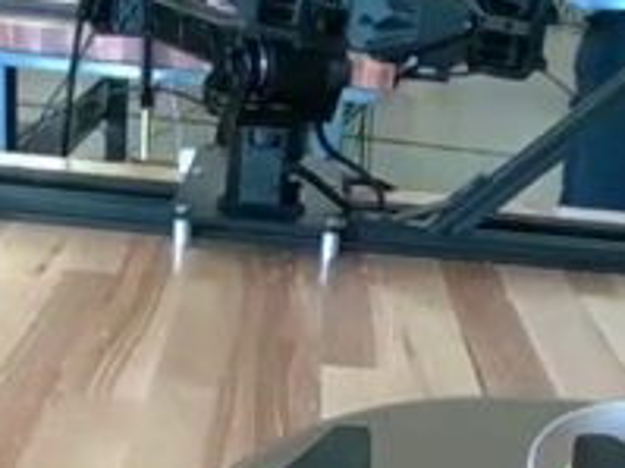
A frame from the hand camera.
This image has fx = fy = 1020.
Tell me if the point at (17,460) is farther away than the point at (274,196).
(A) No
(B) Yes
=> A
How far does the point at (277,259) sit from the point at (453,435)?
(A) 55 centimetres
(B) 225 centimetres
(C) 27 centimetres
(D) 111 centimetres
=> C
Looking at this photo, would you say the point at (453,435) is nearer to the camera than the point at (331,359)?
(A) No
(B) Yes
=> B
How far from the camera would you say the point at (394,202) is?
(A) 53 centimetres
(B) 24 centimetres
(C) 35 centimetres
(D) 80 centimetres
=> D
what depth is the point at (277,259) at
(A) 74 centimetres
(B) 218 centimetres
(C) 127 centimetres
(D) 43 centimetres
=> A
